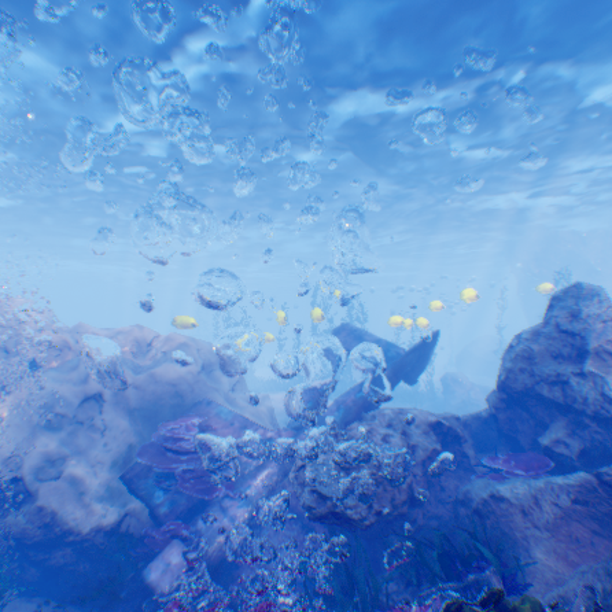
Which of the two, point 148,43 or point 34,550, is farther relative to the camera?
point 148,43

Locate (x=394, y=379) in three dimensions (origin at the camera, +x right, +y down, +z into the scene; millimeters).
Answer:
(2361, 1974, 11994)

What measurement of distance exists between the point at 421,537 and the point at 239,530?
10.8 feet

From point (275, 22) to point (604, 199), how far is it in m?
26.3

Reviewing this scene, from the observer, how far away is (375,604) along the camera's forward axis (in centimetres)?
658

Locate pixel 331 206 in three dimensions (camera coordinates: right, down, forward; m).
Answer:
(1.67, -6.82, 30.09)

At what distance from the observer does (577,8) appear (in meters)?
11.9

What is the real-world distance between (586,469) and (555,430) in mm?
732

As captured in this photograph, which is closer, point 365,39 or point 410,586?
point 410,586

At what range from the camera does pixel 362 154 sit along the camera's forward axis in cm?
2124

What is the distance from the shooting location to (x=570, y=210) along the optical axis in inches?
1248

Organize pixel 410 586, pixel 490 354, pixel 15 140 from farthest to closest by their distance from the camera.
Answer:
pixel 490 354 > pixel 15 140 > pixel 410 586

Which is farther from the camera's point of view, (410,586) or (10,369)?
(10,369)

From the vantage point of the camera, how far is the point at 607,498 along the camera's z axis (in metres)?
6.54

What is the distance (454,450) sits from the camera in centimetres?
926

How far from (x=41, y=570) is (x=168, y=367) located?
498cm

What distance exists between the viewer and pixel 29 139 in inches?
748

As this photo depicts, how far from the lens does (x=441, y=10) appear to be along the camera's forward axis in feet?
38.6

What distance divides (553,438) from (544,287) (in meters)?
12.7

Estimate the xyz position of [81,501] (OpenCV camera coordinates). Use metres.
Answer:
(-4.43, 3.84, 8.47)

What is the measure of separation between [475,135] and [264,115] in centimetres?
922

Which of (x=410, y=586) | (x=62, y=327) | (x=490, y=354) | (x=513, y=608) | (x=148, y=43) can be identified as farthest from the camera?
(x=490, y=354)

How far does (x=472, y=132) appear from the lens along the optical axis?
62.5ft
